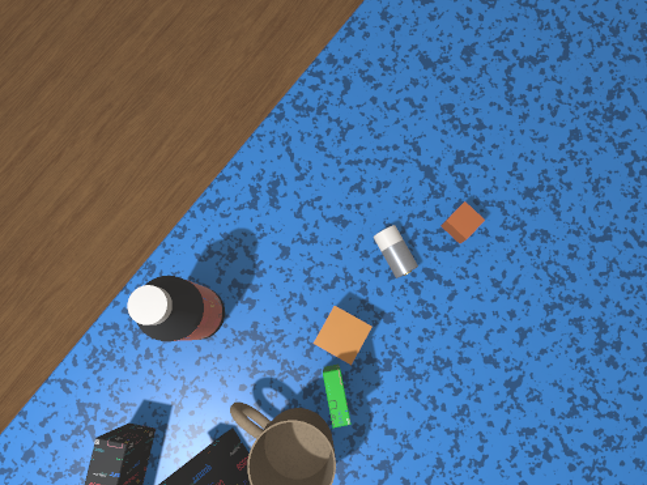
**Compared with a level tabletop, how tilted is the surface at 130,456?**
89°.

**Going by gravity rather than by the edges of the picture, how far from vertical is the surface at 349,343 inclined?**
90°.

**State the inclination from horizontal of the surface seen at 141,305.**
0°.

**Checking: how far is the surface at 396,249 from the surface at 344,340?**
4.3 in.

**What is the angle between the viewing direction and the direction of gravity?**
10°.

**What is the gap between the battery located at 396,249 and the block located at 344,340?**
2.3 in.

